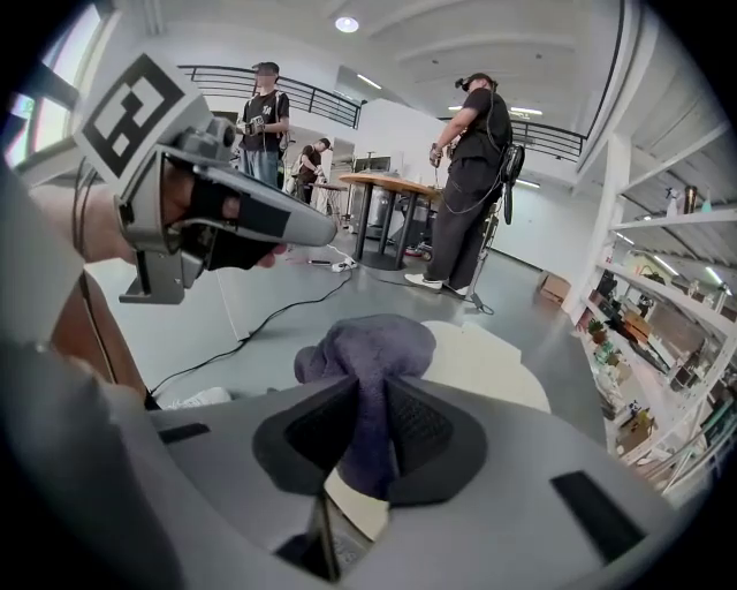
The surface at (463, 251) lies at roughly 1.17 m from the camera.
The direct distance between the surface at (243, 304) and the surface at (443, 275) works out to 1.31 m.
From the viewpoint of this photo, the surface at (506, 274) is 2.35 m away.
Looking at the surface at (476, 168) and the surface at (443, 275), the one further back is the surface at (443, 275).
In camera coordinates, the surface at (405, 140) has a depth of 3.20 m.
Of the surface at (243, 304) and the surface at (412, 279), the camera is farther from the surface at (412, 279).
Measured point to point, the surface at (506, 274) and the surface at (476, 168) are 2.20 m apart.
